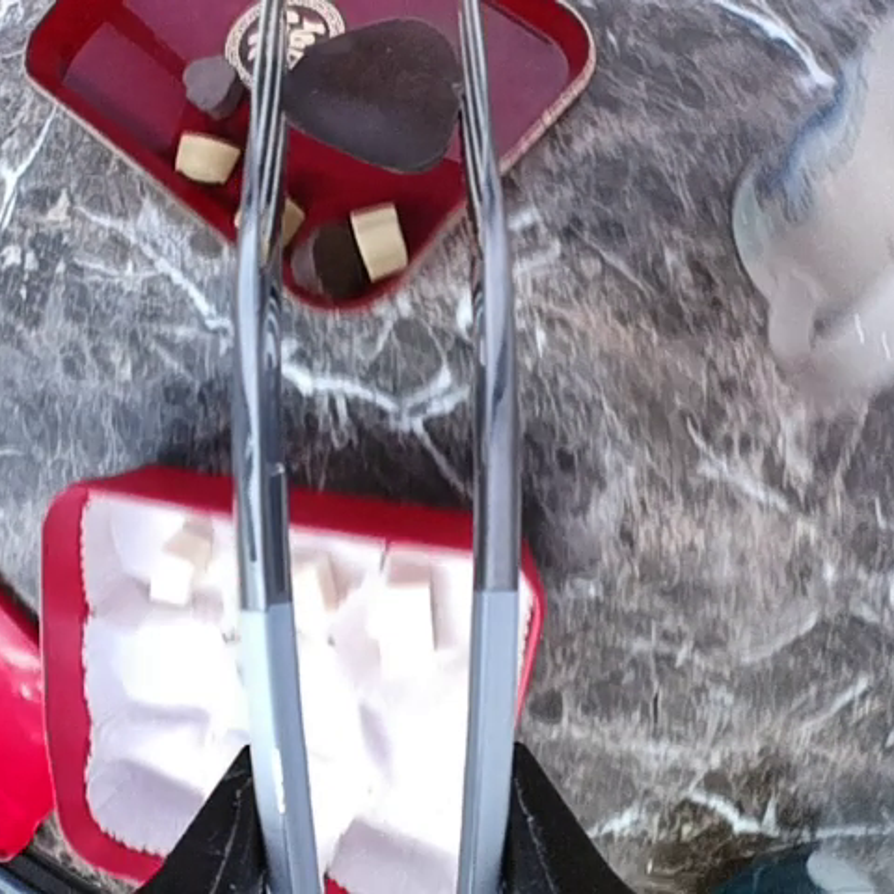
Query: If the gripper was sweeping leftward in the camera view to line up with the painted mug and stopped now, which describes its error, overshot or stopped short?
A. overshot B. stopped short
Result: A
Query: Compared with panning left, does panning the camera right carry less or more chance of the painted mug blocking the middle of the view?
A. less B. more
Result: B
